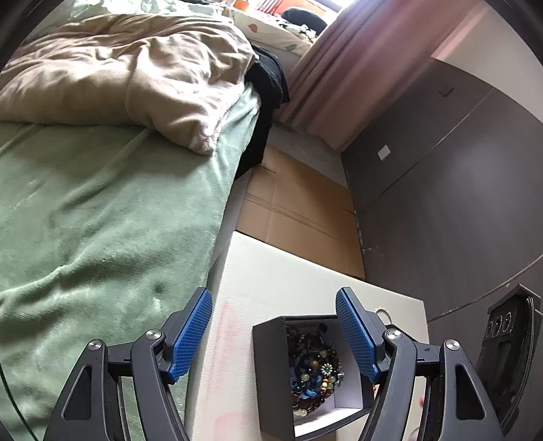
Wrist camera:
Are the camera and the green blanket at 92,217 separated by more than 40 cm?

No.

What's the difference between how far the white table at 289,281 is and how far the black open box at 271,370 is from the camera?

10.6 cm.

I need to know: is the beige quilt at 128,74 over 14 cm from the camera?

Yes.

